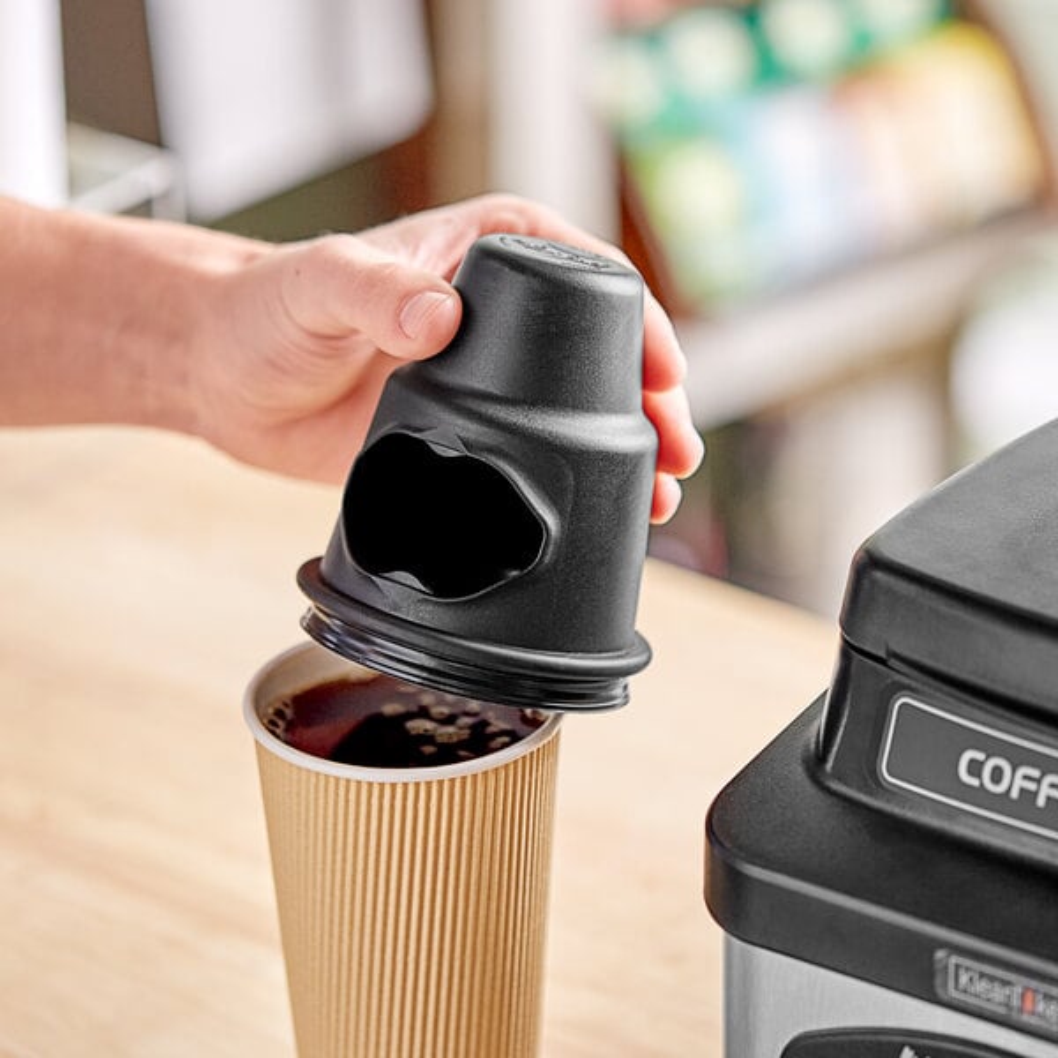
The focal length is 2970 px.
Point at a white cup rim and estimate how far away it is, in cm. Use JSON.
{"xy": [360, 773], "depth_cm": 80.0}
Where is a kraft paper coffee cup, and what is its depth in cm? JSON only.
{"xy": [404, 884], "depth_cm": 81.8}
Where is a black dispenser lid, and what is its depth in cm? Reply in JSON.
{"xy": [503, 492], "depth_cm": 85.4}
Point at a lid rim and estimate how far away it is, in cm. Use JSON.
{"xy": [468, 658], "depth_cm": 78.9}
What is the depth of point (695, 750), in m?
1.082
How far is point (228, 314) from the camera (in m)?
1.054
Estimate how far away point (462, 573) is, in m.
0.852
